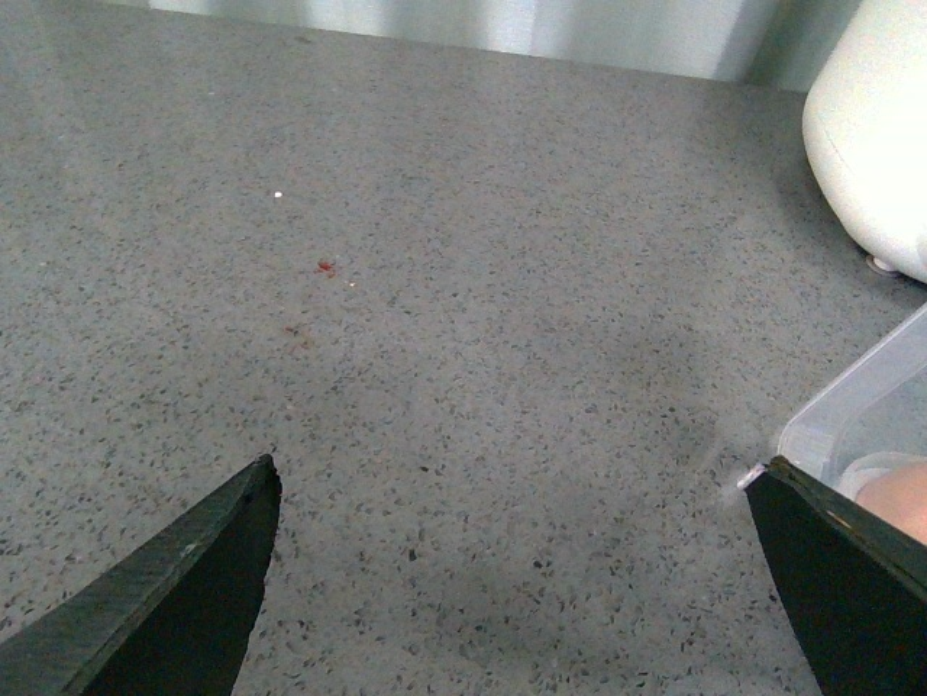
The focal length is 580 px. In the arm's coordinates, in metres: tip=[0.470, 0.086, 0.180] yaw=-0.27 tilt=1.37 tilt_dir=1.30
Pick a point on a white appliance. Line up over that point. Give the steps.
White appliance: pixel (863, 123)
Where the gripper would land: (484, 689)
Error right in the picture ≈ 0.195 m
Error up in the picture ≈ 0.234 m
Picture right, in the arm's axes = (cos(yaw), sin(yaw)) = (cos(-0.27), sin(-0.27)) = (0.964, -0.267)
Picture up, in the arm's axes = (-sin(yaw), cos(yaw)) = (0.267, 0.964)
Move = error right × picture right + error up × picture up = 0.195 × (0.964, -0.267) + 0.234 × (0.267, 0.964) = (0.250, 0.174) m
Goal = tip + move = (0.470, 0.086) + (0.250, 0.174) = (0.720, 0.260) m
Length of the move = √(0.250² + 0.174²) = 0.305 m
Lined up before moving (within 0.02 m)? 0.305 ≥ 0.02, so no
